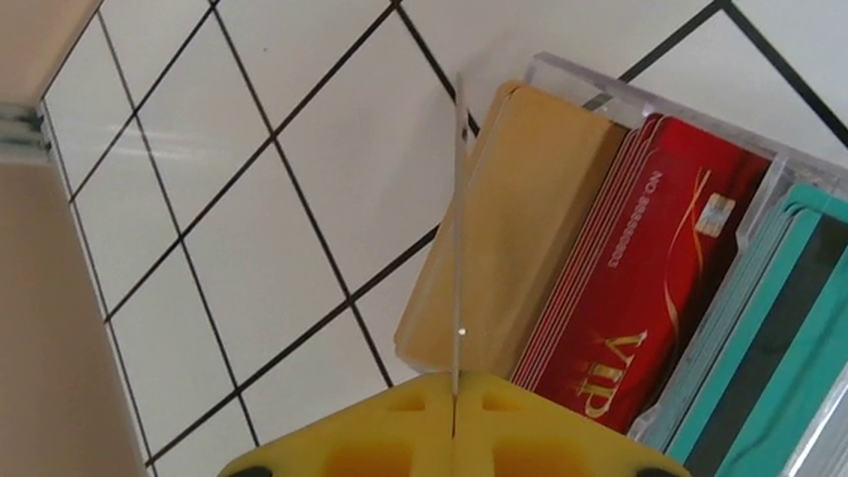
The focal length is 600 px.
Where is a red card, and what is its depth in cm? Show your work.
Location: (634, 291)
Endpoints: (578, 241), (708, 303)
Size in pixels = √((708 - 578)² + (303 - 241)²) = 144 px
Actual size ≈ 3.7 cm
Depth = focal length · actual size / size in pixels = 600 · 3.7 / 144 = 15.4 cm
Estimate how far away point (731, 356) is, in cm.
14.8
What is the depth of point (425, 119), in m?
0.262
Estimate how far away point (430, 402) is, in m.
0.080
